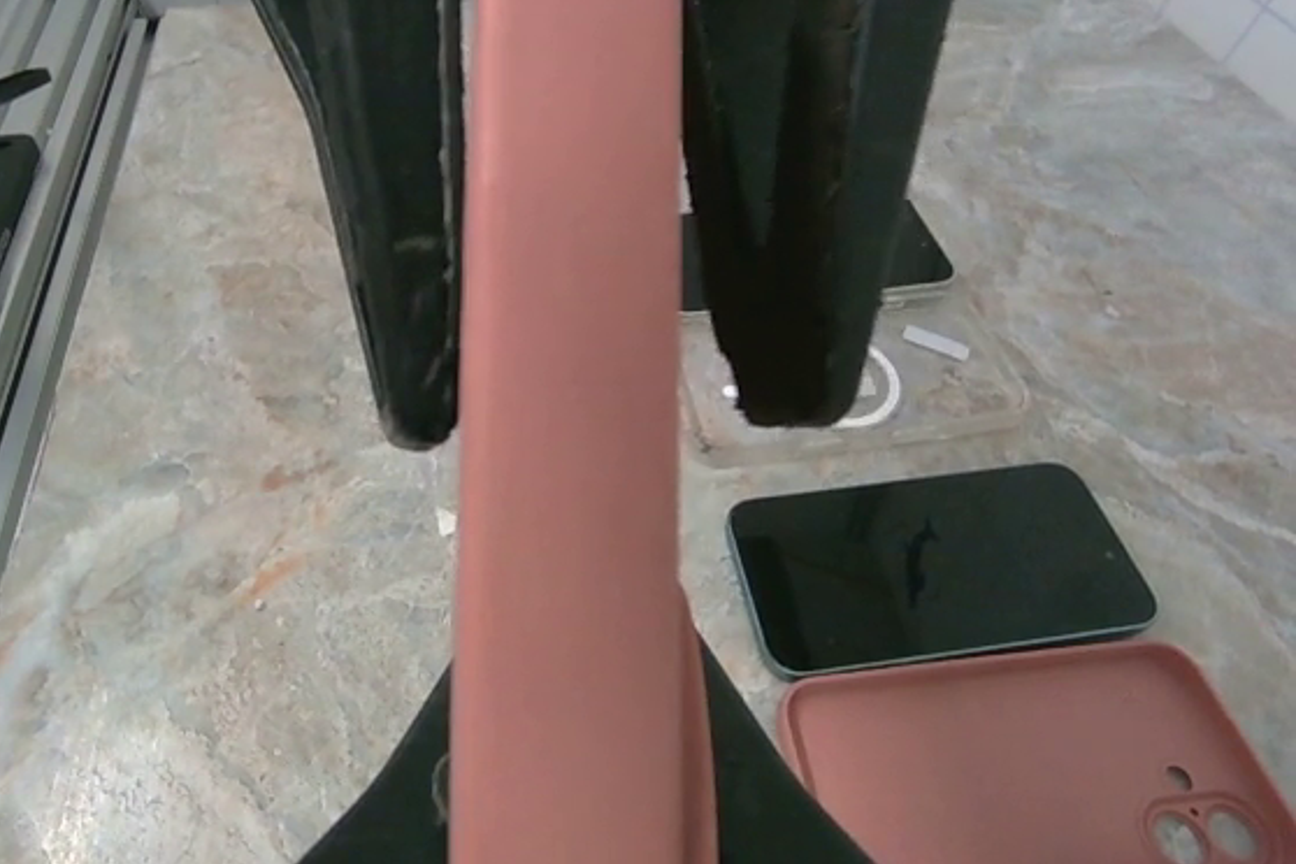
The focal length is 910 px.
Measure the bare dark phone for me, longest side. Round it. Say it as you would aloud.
Six inches
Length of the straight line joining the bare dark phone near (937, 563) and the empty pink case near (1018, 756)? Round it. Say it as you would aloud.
Three inches
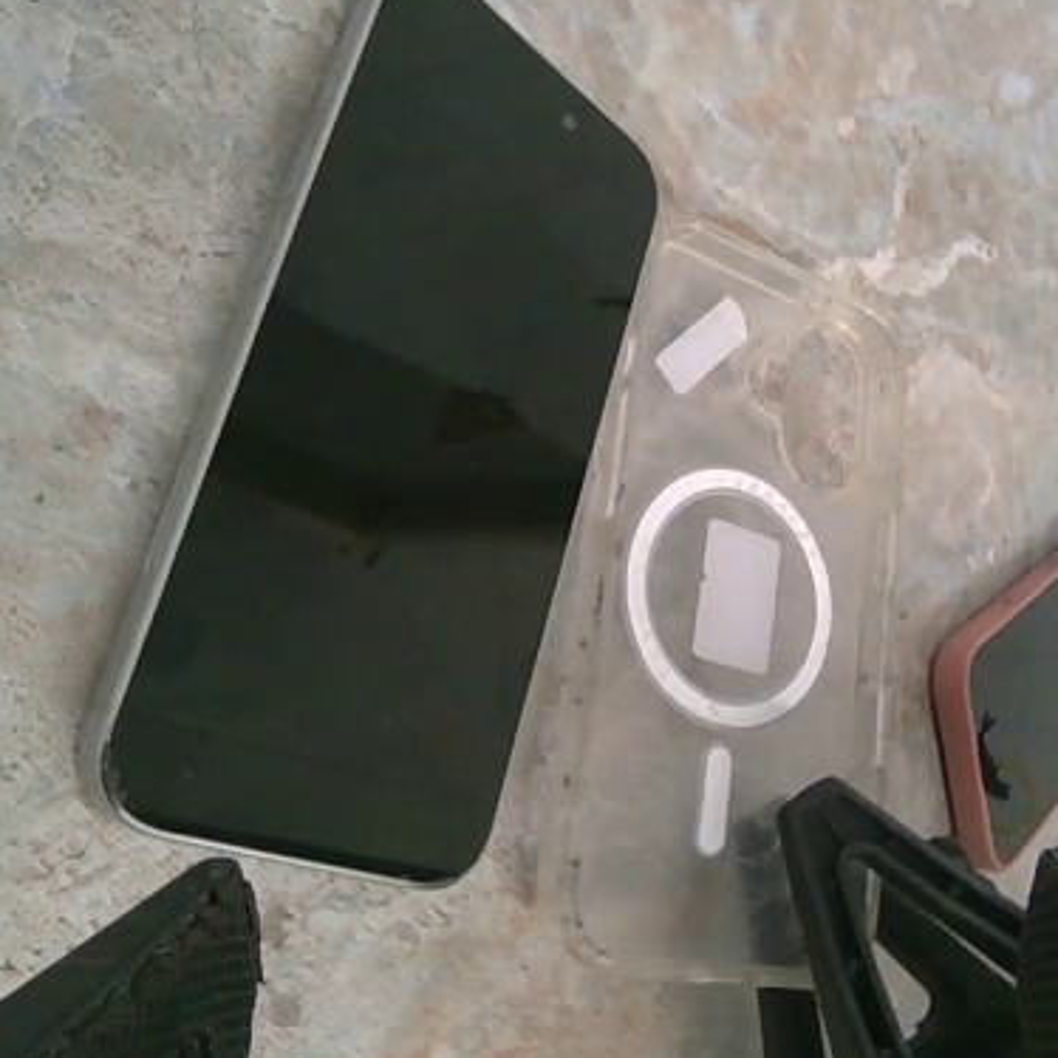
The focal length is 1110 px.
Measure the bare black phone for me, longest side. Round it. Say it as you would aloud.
Six inches
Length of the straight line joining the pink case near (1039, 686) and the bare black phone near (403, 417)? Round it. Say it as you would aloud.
Ten inches
